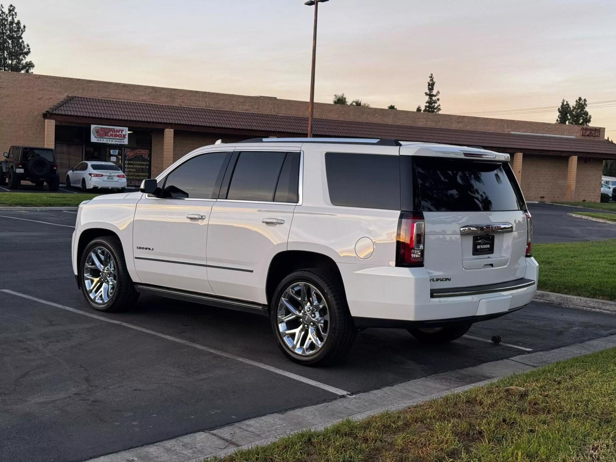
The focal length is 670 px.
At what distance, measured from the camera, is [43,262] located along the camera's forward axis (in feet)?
37.0

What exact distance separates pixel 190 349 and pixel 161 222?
151 cm

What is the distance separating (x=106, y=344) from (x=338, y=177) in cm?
279

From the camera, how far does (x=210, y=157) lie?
23.6ft

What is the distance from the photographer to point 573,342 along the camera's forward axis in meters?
7.32

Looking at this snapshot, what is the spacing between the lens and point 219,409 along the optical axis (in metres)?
4.87

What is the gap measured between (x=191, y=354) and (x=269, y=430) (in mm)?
2024

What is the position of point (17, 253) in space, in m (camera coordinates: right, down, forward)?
(-5.28, 0.41, 12.13)

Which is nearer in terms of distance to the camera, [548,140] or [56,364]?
[56,364]

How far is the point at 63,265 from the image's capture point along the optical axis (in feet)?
36.5

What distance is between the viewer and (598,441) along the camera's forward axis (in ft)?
12.8

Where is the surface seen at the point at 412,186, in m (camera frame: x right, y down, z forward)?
(0.87, -0.37, 5.56)

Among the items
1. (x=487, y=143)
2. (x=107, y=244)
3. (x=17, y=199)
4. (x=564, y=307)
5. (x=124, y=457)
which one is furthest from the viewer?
(x=487, y=143)

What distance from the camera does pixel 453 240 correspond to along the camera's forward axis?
5.61 m

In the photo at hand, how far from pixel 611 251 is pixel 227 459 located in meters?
12.3

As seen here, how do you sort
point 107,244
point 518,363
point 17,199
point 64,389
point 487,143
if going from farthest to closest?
point 487,143 > point 17,199 > point 107,244 > point 518,363 > point 64,389

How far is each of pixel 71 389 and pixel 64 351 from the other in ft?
3.61

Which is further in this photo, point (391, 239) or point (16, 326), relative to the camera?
point (16, 326)

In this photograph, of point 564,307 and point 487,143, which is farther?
point 487,143

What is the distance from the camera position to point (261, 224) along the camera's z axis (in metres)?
6.33

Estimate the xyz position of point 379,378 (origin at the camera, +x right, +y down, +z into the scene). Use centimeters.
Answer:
(62, 129, 583)

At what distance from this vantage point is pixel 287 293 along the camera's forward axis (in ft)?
20.1

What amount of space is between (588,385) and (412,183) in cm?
208
